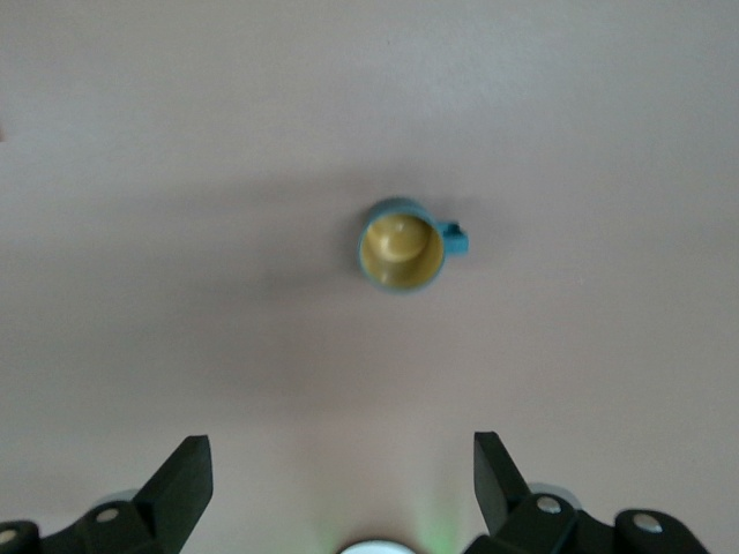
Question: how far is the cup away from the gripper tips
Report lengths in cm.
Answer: 35.6 centimeters.

